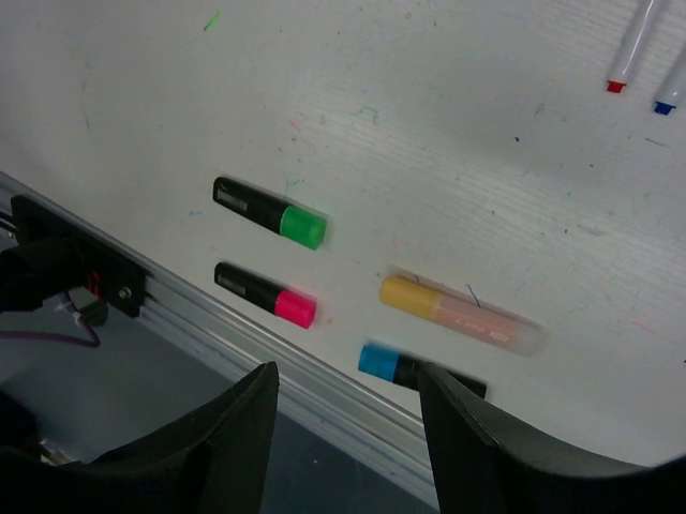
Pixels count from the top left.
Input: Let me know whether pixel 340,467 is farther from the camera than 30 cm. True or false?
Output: true
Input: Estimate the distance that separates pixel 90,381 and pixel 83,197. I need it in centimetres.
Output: roughly 30.0 cm
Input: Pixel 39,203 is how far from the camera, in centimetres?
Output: roughly 47.4 cm
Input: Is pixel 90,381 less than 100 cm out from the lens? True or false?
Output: true
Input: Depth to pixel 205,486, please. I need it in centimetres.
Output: roughly 7.4 cm
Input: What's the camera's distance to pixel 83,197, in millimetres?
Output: roughly 452 mm
